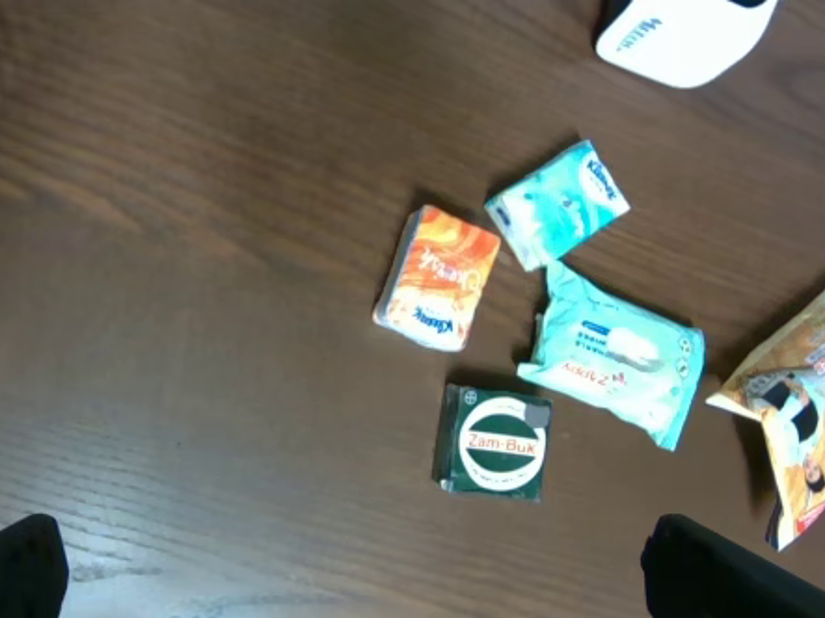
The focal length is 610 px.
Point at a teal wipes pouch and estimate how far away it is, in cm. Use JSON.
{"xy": [619, 356], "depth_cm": 37.0}
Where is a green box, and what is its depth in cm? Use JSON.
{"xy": [496, 421], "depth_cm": 35.9}
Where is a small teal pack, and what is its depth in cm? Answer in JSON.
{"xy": [550, 213], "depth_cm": 36.7}
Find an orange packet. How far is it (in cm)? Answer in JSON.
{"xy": [425, 308], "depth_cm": 34.9}
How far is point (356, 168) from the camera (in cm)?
37.0
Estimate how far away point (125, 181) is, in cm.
34.0
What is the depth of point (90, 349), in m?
0.334
